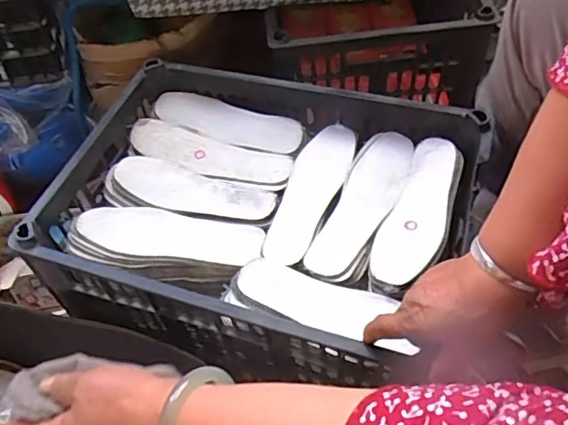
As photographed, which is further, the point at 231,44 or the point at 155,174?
the point at 231,44

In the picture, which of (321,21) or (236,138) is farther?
(321,21)

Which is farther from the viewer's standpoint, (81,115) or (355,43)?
(81,115)

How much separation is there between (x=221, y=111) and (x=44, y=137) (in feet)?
1.08

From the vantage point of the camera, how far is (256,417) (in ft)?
1.00

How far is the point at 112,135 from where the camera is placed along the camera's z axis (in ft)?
2.39

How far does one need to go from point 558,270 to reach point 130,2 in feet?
2.38

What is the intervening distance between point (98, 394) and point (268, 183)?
386mm

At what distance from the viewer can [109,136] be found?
2.362 feet

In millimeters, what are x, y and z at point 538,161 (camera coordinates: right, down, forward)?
(179, -36, 374)

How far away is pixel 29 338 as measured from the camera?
0.72 metres

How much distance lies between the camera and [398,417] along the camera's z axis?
0.27 metres

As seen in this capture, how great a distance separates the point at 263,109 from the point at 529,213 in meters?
0.45

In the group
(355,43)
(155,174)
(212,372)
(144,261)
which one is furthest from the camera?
(355,43)

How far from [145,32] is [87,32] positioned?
11.5 cm

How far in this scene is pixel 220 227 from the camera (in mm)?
661

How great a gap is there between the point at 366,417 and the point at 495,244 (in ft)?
0.62

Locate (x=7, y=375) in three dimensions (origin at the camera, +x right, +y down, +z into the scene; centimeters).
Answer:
(-39.5, 23.3, 75.5)

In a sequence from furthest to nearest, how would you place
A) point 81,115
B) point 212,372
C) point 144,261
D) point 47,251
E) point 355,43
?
point 81,115
point 355,43
point 144,261
point 47,251
point 212,372

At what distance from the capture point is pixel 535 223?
37.3cm

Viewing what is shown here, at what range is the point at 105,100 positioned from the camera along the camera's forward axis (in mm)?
896

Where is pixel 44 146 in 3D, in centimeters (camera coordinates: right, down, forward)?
(-40.2, -11.1, 88.3)

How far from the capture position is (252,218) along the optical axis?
66.5 centimetres
